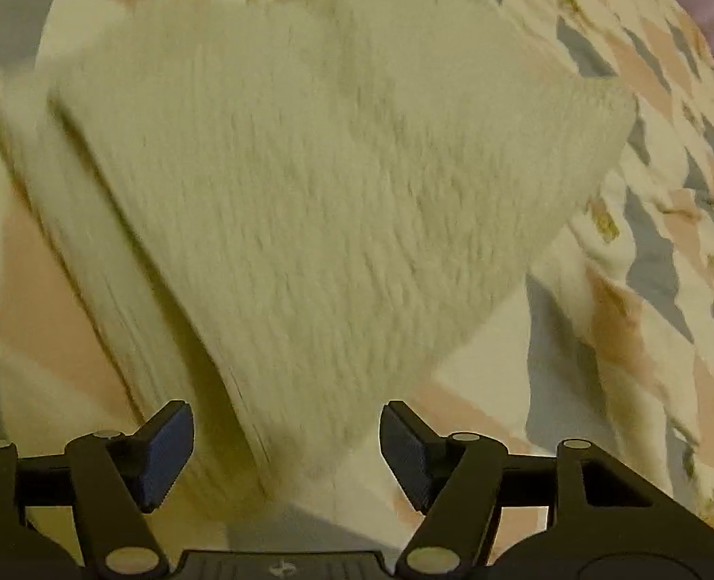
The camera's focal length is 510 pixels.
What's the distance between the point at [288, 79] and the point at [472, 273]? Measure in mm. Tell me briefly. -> About 165 millimeters apart.
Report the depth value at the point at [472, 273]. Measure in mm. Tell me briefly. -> Roughly 296 millimeters.
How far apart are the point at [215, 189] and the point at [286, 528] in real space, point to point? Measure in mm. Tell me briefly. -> Estimated: 181 millimeters.
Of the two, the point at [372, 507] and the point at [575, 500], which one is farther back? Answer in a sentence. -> I think the point at [372, 507].
